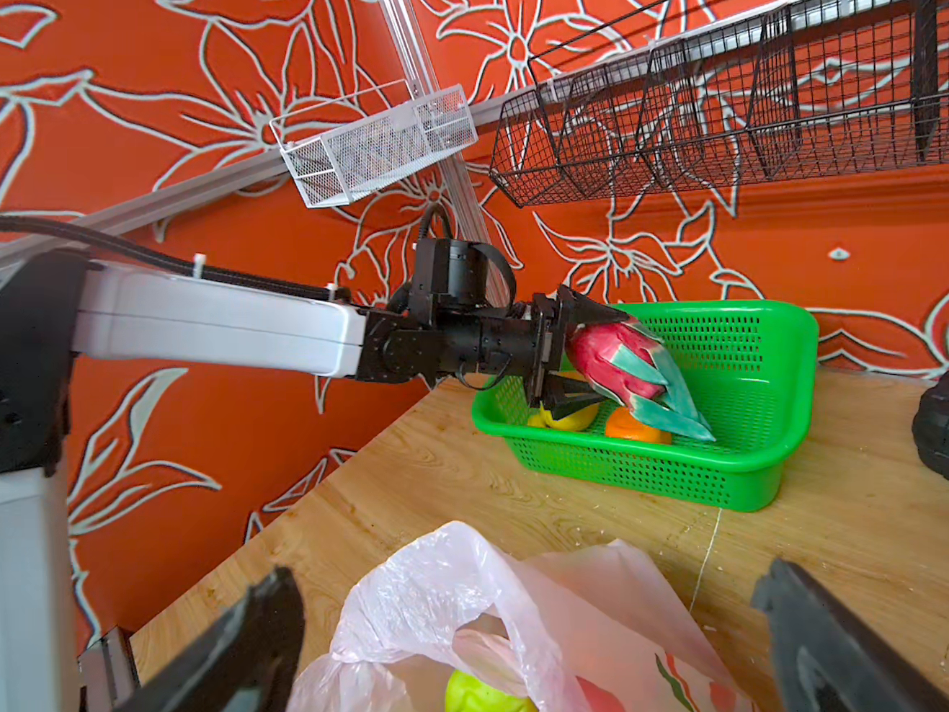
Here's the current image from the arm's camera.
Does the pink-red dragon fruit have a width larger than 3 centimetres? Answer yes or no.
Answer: Yes
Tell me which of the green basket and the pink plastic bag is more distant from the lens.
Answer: The green basket
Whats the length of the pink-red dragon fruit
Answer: 16.2 centimetres
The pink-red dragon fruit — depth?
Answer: 50.5 centimetres
